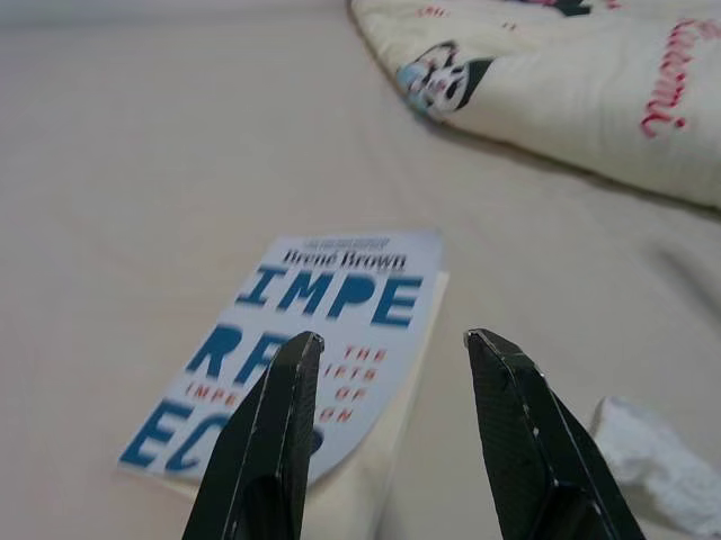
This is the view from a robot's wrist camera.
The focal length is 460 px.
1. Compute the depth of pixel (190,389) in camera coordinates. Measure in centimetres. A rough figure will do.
approx. 28 cm
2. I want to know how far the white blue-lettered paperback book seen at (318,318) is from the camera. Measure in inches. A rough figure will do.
approx. 12 in
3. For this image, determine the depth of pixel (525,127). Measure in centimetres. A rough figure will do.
approx. 44 cm
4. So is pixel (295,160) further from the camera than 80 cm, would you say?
no
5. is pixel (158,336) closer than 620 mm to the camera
yes
